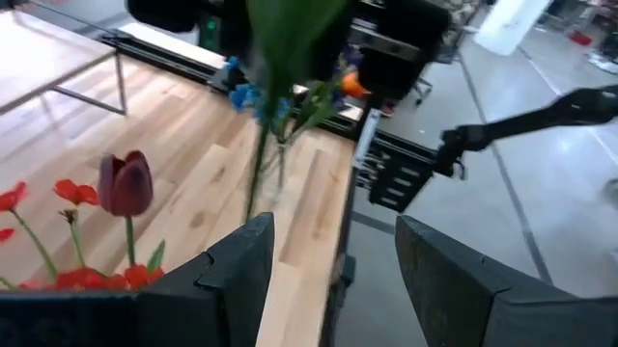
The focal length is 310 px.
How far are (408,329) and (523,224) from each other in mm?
1448

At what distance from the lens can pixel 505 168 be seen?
2.811 meters

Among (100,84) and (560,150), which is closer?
(100,84)

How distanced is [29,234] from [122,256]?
5.15 inches

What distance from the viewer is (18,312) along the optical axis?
0.034m

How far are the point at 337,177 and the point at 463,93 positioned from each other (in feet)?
11.543

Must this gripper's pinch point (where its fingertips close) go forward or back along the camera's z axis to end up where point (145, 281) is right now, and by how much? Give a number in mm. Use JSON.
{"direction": "forward", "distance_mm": 102}

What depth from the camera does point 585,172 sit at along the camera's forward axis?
322.3 centimetres

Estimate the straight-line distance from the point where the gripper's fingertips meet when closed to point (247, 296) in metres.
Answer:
0.043

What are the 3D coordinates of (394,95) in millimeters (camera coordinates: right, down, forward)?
(60, -58, 225)

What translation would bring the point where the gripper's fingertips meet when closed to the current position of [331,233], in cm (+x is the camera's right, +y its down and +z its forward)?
(3.0, 9.3, 50.0)

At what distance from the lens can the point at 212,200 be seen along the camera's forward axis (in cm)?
58.5

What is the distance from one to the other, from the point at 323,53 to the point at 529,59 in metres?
6.473

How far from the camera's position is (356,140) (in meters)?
0.849

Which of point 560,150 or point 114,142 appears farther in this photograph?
point 560,150

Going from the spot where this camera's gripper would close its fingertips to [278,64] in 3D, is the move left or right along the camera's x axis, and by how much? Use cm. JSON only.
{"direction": "left", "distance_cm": 2.4}

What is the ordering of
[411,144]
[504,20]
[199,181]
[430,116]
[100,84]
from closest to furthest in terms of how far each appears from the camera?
[199,181], [100,84], [411,144], [430,116], [504,20]

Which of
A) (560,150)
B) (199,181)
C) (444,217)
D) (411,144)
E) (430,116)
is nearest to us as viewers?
(199,181)

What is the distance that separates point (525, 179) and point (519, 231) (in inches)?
31.28

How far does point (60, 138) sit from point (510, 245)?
2397 millimetres

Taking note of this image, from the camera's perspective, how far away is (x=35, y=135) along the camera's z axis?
22.40 inches

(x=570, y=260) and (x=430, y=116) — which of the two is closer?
(x=570, y=260)

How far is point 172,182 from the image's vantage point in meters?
0.586

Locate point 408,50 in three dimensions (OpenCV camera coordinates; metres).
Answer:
(0.063, -0.081, 0.200)

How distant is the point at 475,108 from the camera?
11.254 ft

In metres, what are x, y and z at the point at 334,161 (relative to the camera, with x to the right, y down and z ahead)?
(0.058, -0.036, 0.772)

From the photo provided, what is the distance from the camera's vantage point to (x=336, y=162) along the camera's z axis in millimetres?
771
